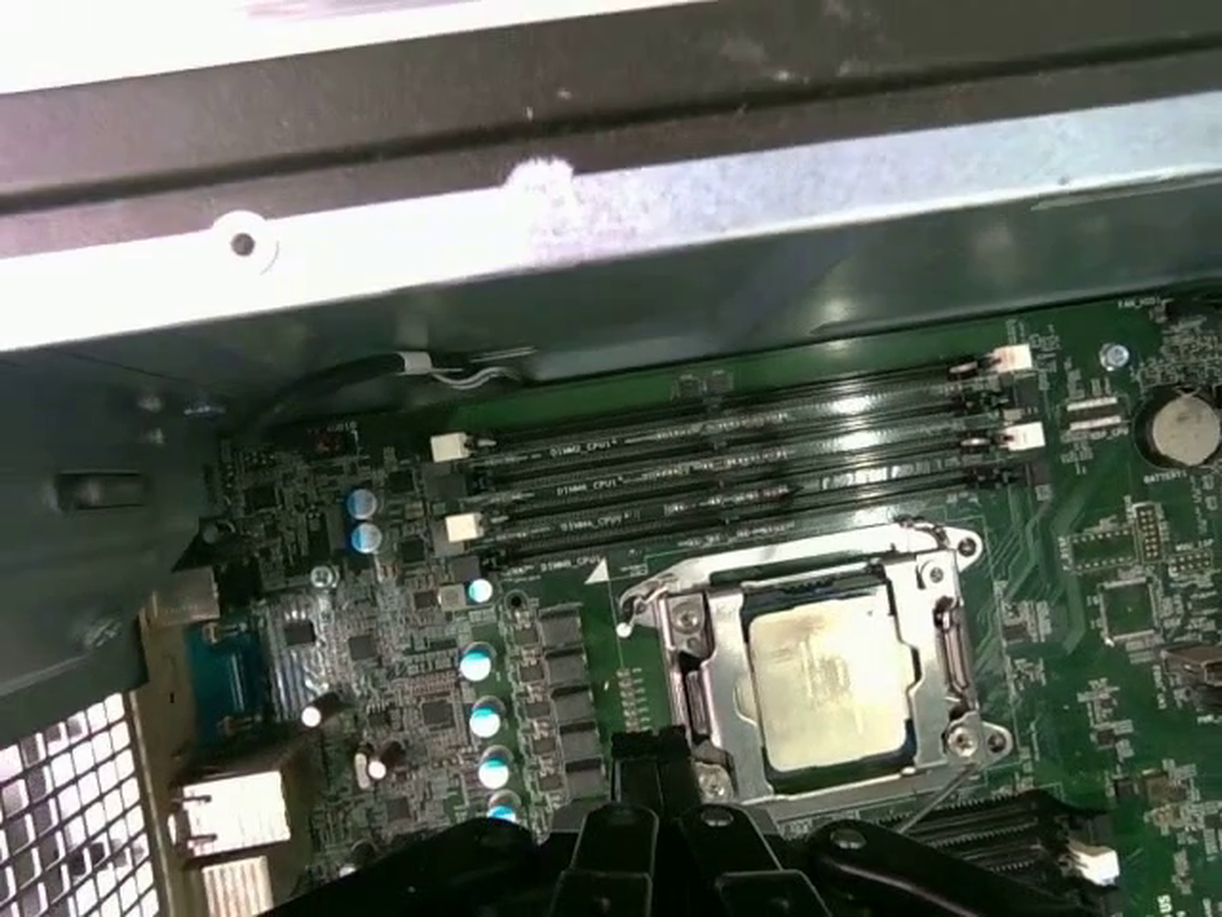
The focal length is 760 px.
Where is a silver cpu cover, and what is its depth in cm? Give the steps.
Pixel: (816, 650)
Edges: (673, 700), (966, 648)
Apparent size = sqrt((966 - 673)^2 + (700 - 648)^2) = 298 px
Physical size ≈ 8.1 cm
Distance = focal length * physical size / apparent size = 760 * 8.1 / 298 = 20.7 cm
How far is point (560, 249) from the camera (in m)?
0.06
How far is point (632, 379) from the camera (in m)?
0.20
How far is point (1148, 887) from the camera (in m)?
0.21
